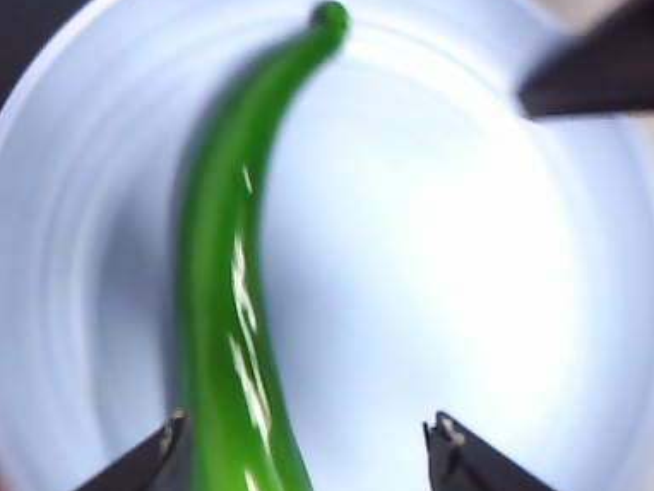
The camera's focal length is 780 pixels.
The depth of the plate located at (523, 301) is 29cm.
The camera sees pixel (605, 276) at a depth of 31cm.
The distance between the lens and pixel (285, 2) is 26cm.
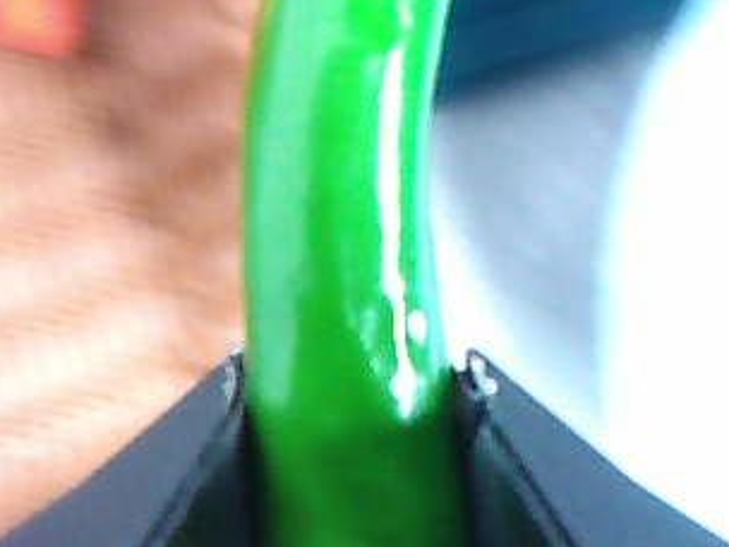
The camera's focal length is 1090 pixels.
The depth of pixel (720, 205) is 34cm.
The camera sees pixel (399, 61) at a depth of 11cm.
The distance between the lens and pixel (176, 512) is 10cm.
